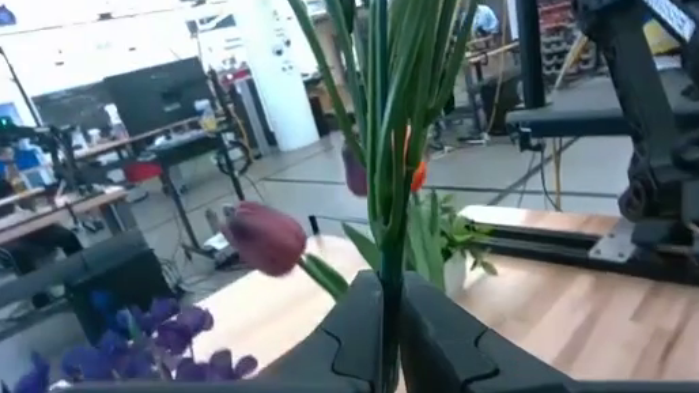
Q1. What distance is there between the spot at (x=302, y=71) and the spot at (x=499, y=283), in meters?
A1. 5.13 m

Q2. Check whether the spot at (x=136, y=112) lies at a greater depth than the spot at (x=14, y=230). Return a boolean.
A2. true

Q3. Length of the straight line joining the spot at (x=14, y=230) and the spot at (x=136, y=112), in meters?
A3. 1.05 m

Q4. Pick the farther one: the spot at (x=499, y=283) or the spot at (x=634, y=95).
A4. the spot at (x=499, y=283)

